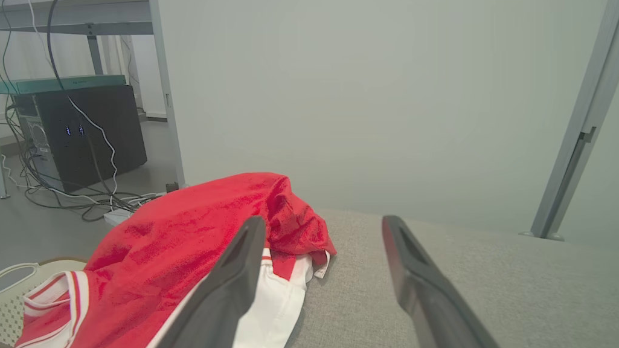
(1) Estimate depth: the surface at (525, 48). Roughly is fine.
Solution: From where the picture was taken, the surface at (525, 48) is about 581 millimeters away.
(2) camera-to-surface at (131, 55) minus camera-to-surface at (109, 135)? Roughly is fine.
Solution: Along the viewing axis, the surface at (131, 55) lies beyond the surface at (109, 135) by 1769 millimeters.
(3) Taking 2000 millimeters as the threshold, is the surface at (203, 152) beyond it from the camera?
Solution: No
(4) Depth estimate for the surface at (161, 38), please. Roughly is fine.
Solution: The distance between the lens and the surface at (161, 38) is 789 millimeters.
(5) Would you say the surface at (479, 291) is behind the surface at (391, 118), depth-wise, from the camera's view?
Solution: No
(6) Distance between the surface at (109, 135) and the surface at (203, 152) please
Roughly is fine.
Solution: The surface at (109, 135) and the surface at (203, 152) sit about 1121 millimeters from each other.
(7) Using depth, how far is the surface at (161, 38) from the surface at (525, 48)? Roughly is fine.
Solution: The real-world distance between the surface at (161, 38) and the surface at (525, 48) is approximately 826 millimeters.
